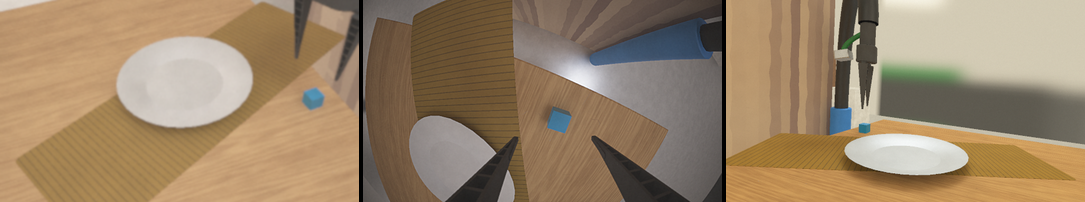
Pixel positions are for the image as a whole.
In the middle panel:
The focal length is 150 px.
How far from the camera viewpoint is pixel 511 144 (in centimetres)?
11.8

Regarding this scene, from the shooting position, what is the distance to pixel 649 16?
0.289m

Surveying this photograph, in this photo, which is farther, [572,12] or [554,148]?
[572,12]

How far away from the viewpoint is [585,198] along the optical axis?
0.798ft

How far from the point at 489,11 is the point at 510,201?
32.1cm

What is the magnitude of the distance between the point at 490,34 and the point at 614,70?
984 millimetres

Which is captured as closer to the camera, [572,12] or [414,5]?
[572,12]

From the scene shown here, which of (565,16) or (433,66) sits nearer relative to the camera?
(433,66)

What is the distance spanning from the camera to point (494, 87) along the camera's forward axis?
206 mm

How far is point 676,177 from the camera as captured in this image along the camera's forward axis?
1159 mm

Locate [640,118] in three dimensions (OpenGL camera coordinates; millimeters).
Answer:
(162, -29, -208)

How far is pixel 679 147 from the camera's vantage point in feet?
3.523

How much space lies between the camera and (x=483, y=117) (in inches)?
8.48

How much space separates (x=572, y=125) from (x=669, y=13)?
36.5cm

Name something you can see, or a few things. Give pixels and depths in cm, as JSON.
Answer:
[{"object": "plate", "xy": [450, 156], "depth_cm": 23.0}, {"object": "block", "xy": [559, 120], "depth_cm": 18.7}]

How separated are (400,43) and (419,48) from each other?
7.9 centimetres

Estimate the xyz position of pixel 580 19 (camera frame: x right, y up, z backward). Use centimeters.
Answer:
(16.1, 34.6, -55.0)

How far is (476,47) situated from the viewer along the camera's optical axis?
19.5 cm
